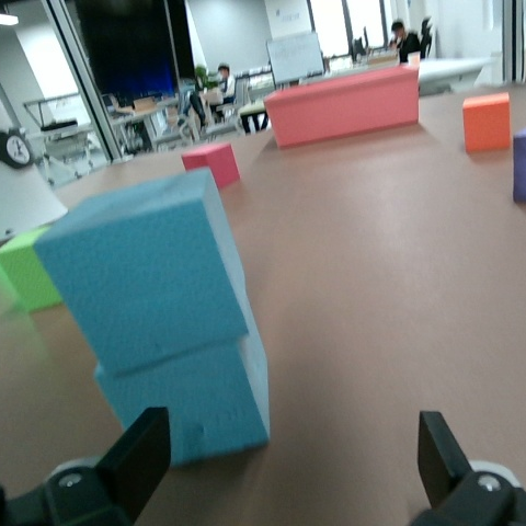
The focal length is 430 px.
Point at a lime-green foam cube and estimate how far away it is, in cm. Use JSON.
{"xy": [24, 269], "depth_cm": 37.1}
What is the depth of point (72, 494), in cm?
10.0
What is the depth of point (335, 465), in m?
0.180
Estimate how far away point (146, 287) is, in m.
0.159
